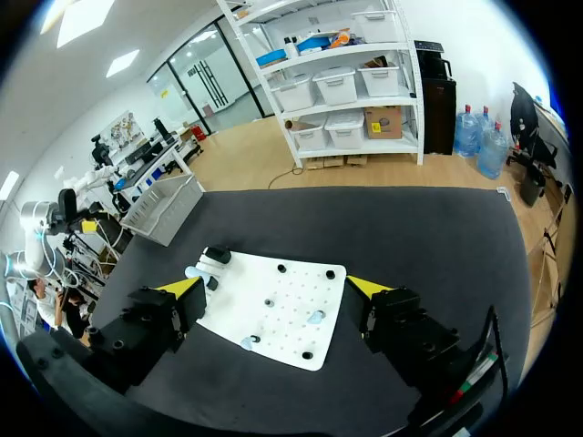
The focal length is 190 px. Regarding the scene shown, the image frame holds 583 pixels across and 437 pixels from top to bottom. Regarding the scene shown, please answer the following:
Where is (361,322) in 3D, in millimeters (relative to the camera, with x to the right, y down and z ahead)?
(38, 52, 75)

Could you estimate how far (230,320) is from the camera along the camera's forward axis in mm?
270

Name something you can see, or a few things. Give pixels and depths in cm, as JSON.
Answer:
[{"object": "case", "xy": [195, 270], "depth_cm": 32.5}, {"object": "board", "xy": [291, 323], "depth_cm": 23.7}, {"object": "earbud", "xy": [314, 318], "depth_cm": 22.8}]

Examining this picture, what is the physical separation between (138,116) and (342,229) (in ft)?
16.83

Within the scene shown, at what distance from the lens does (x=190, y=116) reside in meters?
3.77

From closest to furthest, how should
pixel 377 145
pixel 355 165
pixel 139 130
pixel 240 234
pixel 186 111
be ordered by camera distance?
1. pixel 240 234
2. pixel 377 145
3. pixel 355 165
4. pixel 139 130
5. pixel 186 111

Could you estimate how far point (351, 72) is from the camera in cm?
95.8

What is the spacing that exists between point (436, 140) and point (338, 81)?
988 millimetres

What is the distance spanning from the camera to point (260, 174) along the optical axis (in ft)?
6.71

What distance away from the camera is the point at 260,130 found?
9.772 ft

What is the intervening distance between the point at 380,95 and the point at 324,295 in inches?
55.58

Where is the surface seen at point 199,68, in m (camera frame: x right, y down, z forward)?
(-1.636, -2.902, 2.813)

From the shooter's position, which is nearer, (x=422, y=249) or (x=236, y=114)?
(x=422, y=249)

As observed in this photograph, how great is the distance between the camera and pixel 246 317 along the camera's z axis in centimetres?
26.5

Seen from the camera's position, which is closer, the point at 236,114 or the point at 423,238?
the point at 423,238

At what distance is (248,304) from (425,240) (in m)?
0.30

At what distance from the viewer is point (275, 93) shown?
4.164 feet

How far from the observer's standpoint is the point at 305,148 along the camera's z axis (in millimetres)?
1687
